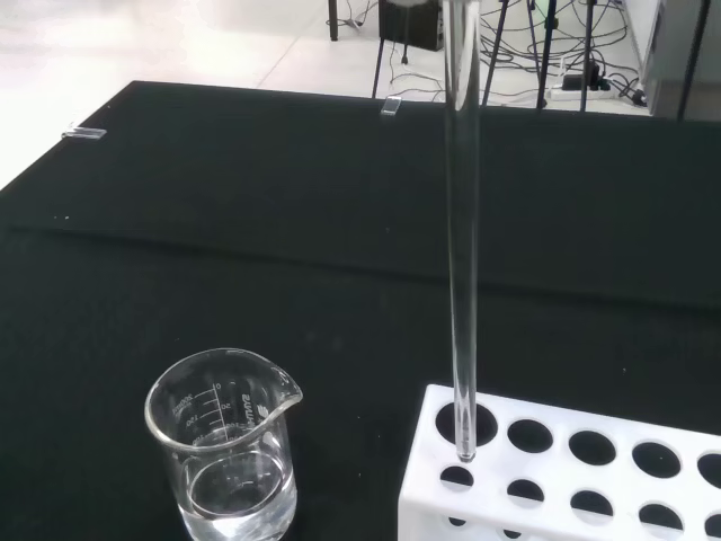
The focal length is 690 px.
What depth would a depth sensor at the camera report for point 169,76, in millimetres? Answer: 2648
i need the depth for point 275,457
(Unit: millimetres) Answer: 371
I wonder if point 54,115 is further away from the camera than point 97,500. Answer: yep
